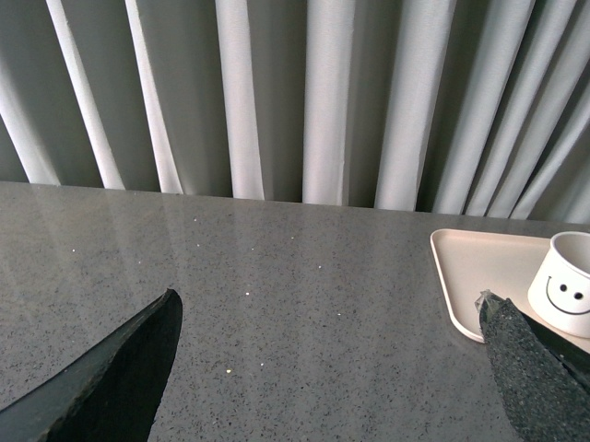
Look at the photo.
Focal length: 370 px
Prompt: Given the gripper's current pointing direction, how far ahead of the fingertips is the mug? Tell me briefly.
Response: 240 mm.

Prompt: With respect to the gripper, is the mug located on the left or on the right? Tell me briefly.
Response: Looks like right.

